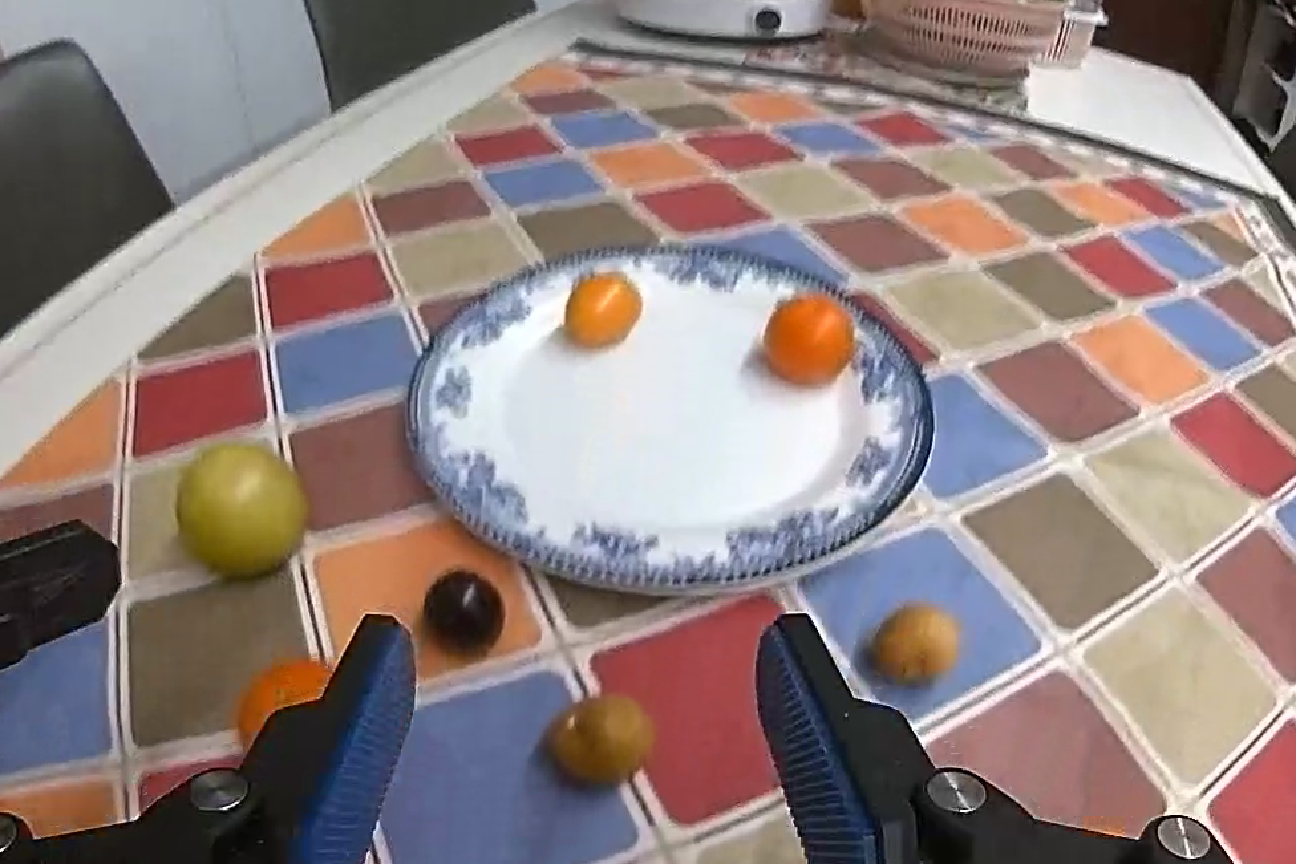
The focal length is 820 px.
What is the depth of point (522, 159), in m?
0.554
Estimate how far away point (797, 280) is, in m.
0.396
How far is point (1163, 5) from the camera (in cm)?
166.4
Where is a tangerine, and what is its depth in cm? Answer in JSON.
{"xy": [288, 682], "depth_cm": 21.0}
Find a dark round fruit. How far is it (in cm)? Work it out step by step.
Position in the image: (465, 611)
Edge pixels: (426, 593), (501, 630)
Apparent size = √((501 - 426)² + (630 - 593)²) = 84 px
Physical size ≈ 2.6 cm
Depth = focal length × physical size / apparent size = 820 × 2.6 / 84 = 25.4 cm
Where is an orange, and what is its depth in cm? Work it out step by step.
Position in the image: (811, 329)
Edge pixels: (764, 339), (854, 339)
Apparent size = 854 - 764 = 90 px
Physical size ≈ 3.9 cm
Depth = focal length × physical size / apparent size = 820 × 3.9 / 90 = 35.5 cm
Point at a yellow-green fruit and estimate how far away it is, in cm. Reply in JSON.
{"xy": [237, 503], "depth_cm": 26.0}
